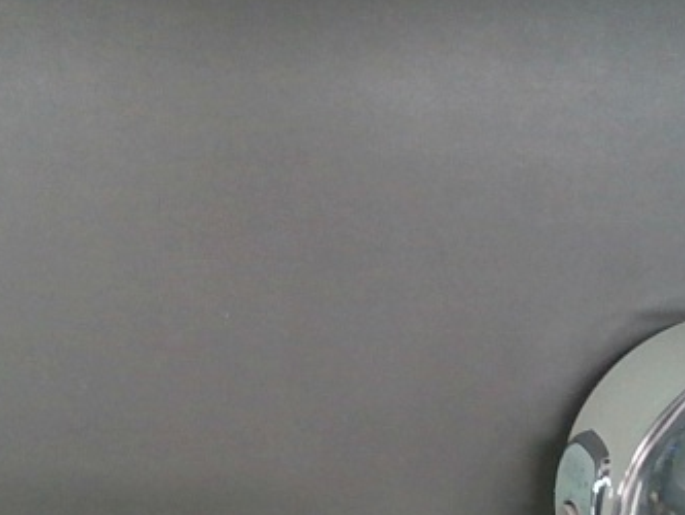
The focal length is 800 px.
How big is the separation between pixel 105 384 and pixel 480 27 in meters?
0.379

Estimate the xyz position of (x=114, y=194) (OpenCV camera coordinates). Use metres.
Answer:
(-0.171, -0.046, 0.595)

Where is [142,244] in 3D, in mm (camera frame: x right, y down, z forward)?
(-150, -9, 595)

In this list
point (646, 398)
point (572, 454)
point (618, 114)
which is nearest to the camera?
point (646, 398)

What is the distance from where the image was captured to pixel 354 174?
592mm

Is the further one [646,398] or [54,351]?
[54,351]

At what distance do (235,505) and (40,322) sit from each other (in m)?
0.206

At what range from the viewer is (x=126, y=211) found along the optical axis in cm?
59.5

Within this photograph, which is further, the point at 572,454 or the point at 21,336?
the point at 21,336

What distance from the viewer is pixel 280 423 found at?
0.595 metres

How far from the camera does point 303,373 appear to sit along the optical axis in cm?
59.4

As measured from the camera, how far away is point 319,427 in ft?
1.950

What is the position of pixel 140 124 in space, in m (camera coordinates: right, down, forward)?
(-0.149, -0.096, 0.594)

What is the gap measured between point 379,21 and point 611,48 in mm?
165

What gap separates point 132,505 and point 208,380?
0.118 m

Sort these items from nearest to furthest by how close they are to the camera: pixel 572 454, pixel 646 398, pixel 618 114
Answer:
pixel 646 398 < pixel 572 454 < pixel 618 114

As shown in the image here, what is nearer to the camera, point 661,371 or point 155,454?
point 661,371

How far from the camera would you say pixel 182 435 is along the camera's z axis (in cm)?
59.6

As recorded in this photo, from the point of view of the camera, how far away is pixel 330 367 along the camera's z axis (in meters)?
0.593

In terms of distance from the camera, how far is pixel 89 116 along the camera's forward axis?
59.5 centimetres

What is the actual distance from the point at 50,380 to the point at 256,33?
0.988 feet

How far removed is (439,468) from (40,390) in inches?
12.30

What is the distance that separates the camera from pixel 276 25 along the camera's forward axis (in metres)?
0.592
